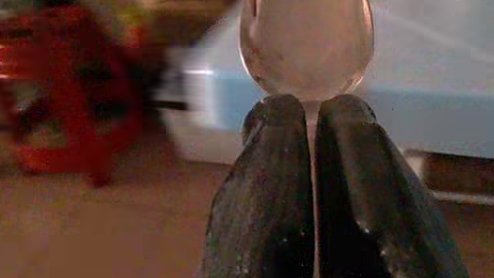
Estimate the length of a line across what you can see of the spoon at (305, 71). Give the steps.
Real size ≈ 4.0 cm
Edges: (240, 51), (353, 87)
Size in the image = √((353 - 240)² + (87 - 51)²) = 119 px
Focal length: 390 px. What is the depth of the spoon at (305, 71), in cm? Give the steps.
Distance from the camera = focal length × real size / size in the image = 390 × 4.0 / 119 = 13.1 cm
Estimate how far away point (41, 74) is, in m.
1.016
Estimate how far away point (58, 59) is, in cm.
100.5
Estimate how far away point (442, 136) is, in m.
0.184
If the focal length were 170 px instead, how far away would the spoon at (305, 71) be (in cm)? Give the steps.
Distance from the camera = focal length × real size / size in the image = 170 × 4.0 / 119 = 5.7 cm
